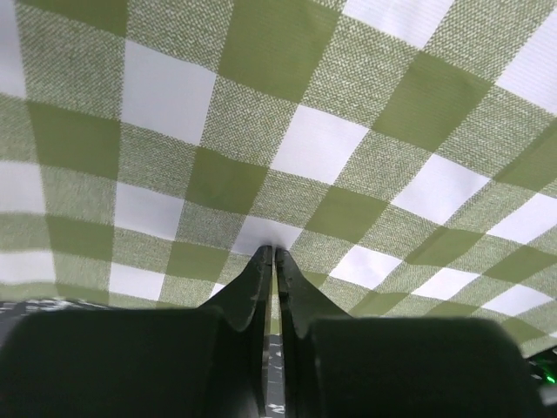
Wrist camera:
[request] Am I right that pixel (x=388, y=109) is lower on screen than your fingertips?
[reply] No.
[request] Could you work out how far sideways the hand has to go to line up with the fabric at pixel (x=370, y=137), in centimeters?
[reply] 3.1 cm to the right, approximately.
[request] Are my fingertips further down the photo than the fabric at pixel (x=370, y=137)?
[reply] Yes.
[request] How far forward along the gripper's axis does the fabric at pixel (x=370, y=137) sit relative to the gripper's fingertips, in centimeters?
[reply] 0.7 cm forward.
